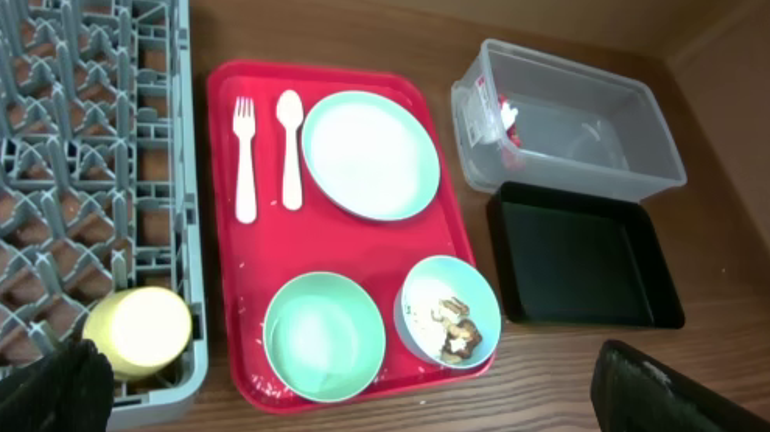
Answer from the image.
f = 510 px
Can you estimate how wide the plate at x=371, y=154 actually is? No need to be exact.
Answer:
19 centimetres
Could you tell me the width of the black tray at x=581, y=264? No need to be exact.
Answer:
18 centimetres
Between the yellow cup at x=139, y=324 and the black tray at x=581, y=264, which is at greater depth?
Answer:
The black tray
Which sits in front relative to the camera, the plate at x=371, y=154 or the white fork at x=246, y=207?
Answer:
The white fork
